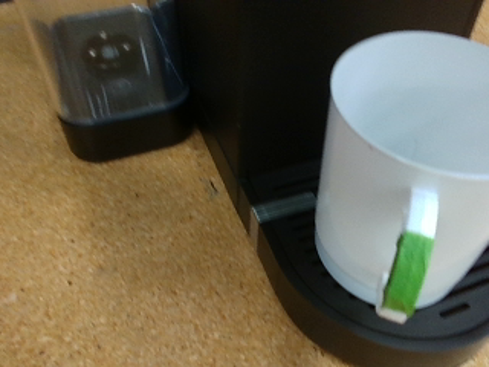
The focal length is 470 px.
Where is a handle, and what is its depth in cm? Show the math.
Position in the image: (399, 286)
Edges: (389, 318), (430, 192)
Size in the image = sqrt((430 - 389)^2 + (318 - 192)^2) = 133 px
True size ≈ 3.7 cm
Depth = focal length * true size / size in the image = 470 * 3.7 / 133 = 13.1 cm
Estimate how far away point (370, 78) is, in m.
0.181
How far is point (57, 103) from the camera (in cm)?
25.9
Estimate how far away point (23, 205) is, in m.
0.260
